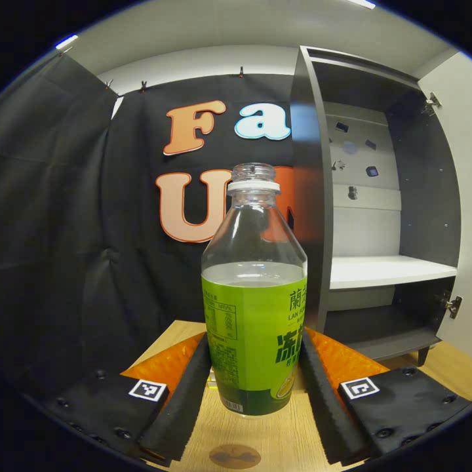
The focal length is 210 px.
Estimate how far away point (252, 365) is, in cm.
9.5
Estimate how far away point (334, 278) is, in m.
0.317
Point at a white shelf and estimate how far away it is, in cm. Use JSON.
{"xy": [389, 270], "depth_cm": 35.0}
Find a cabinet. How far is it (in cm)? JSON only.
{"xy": [380, 217], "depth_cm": 56.3}
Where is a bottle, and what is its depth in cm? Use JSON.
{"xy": [254, 288], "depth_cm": 9.4}
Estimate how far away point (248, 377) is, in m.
0.095
